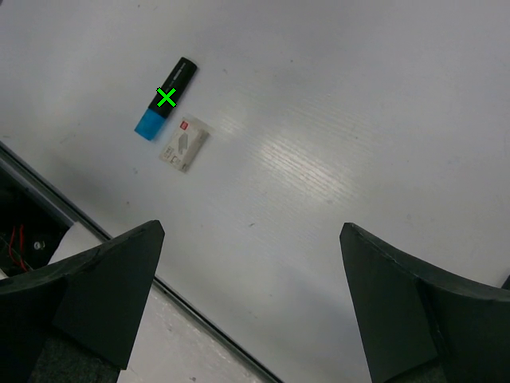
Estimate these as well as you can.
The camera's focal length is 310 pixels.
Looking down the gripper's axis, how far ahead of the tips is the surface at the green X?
Around 23.2 centimeters.
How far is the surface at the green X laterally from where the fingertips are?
Left 10.7 centimeters.
